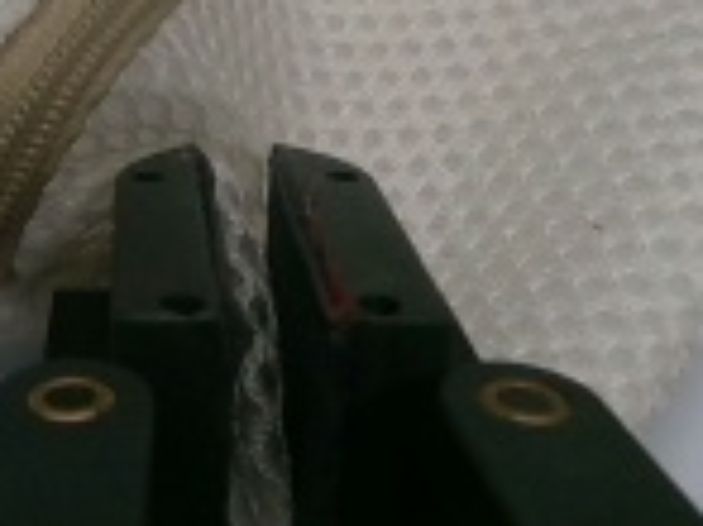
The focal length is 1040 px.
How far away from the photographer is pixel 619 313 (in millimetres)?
130

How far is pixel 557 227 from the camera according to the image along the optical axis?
0.447 feet

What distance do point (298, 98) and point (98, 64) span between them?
1.35 inches

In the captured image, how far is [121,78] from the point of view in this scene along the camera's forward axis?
4.69 inches

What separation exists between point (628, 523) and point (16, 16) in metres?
0.083

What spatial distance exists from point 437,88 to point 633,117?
0.025 m

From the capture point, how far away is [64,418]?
2.68 inches

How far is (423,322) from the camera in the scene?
0.079m

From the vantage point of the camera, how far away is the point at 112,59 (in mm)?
115

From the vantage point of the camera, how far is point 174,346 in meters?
0.077

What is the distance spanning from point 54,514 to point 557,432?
0.033 meters

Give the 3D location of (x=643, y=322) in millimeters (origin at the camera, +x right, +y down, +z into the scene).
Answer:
(33, 7, 131)

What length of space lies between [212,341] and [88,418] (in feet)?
0.041

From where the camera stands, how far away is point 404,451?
81 mm

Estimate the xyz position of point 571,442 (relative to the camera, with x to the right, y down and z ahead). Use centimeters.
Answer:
(1.4, 1.1, 7.3)

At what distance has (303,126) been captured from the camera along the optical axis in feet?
0.454

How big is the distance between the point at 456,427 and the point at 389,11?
0.310 feet

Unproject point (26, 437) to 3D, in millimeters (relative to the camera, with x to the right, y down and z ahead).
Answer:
(-21, 11, 66)
